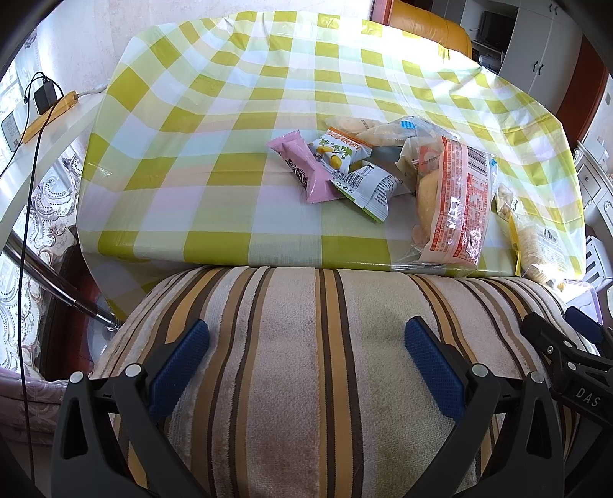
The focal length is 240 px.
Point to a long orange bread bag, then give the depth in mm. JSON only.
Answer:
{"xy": [452, 203], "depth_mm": 144}

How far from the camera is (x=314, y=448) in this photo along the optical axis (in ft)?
0.21

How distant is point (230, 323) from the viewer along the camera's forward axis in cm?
11.4

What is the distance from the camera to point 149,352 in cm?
9.4

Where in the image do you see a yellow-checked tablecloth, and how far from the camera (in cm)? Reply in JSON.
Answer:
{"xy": [230, 115], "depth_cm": 29.4}

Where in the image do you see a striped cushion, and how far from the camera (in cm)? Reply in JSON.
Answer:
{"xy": [307, 364], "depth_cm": 9.5}

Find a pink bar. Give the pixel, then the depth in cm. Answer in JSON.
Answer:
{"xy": [307, 172], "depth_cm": 20.5}

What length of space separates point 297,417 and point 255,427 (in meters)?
0.02

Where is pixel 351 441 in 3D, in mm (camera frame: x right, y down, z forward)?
(16, 68, 66)

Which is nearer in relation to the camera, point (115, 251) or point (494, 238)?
point (115, 251)

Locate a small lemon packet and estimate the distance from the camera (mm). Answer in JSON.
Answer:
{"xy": [339, 149], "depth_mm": 213}

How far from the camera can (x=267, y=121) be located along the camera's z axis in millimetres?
287

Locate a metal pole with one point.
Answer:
(50,280)

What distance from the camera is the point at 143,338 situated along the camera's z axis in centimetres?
10.3

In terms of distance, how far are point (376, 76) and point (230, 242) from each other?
0.51 meters

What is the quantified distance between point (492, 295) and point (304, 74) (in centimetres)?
51.0

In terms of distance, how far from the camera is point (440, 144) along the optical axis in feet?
0.49

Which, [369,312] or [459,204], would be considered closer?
[369,312]

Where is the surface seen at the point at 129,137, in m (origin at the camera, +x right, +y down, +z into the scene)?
(-0.235, -0.155, 0.216)

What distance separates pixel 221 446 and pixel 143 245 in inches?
7.17

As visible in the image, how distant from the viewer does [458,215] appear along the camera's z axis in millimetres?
144

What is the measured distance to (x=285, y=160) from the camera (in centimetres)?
21.9
